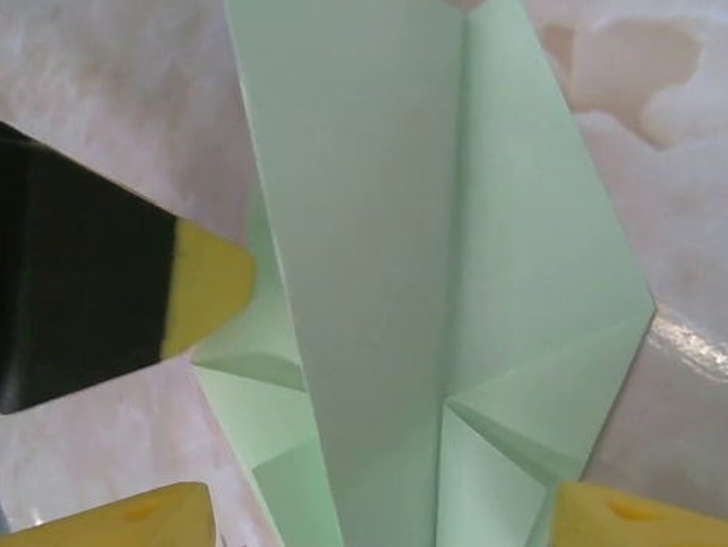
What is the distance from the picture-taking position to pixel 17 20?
1.182 ft

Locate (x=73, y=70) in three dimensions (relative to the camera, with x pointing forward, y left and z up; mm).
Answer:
(305, 146, 102)

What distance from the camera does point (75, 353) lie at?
0.128 metres

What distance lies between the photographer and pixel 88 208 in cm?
12.5

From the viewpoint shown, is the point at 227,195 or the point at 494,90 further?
the point at 227,195

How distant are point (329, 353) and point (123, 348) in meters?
0.047

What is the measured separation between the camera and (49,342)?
0.408ft

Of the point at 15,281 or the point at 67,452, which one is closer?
the point at 15,281

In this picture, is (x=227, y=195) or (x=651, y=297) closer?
(x=651, y=297)

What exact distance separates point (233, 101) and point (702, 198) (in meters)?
0.163

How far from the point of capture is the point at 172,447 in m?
0.211

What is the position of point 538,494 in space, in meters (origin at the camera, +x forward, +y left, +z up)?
(0.131, -0.039, -0.049)

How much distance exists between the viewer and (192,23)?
248mm

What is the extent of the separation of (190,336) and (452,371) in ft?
0.217

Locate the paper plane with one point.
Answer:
(395,265)

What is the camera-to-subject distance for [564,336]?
0.445 feet

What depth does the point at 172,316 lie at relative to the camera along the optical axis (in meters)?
0.144
